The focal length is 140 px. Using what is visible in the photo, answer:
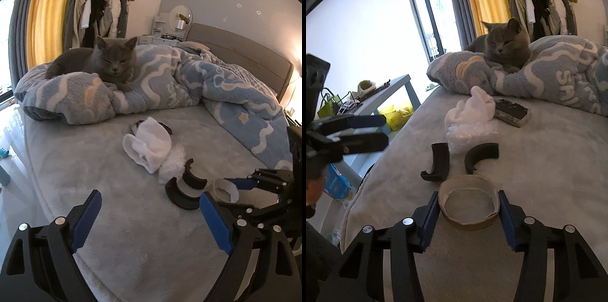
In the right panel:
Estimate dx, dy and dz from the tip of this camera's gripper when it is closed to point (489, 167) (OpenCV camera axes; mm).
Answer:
(24, -23, 28)

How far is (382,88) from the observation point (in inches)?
26.95

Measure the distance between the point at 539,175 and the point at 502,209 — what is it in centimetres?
7.1

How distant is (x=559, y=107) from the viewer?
0.230 meters

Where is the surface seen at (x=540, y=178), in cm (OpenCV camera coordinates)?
(8.8, 2.8, 13.0)

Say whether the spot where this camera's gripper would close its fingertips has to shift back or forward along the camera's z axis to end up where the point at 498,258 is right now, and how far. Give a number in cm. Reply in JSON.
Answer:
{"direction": "back", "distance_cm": 4.1}

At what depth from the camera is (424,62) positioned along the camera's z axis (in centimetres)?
194.9

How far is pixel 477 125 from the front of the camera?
0.167 meters

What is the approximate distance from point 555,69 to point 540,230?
0.966ft

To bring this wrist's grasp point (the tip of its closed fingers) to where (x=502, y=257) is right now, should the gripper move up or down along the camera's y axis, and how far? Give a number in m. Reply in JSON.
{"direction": "down", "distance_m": 0.043}

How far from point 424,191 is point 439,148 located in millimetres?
53

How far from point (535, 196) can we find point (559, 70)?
10.18 inches

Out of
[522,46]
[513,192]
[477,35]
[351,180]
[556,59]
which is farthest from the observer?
[477,35]

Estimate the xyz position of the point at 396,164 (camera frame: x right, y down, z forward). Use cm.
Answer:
(-8.6, 1.9, 19.0)

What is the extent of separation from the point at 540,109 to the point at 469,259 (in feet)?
0.890

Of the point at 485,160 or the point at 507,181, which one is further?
the point at 485,160

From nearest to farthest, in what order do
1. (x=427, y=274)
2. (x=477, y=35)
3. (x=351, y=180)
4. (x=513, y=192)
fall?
(x=427, y=274) → (x=513, y=192) → (x=351, y=180) → (x=477, y=35)

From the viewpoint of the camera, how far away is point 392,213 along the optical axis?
13.5cm

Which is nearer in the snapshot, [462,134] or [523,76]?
[462,134]

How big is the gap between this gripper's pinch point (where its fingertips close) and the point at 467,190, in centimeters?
1.0

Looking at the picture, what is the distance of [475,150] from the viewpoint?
6.13 inches

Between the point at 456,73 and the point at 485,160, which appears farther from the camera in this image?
the point at 456,73

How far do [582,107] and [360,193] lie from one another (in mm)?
465

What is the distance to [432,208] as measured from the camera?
0.094 m

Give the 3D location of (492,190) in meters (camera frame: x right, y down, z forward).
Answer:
(0.031, 0.034, 0.118)

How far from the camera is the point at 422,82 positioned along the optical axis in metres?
1.985

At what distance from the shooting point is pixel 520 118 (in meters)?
0.196
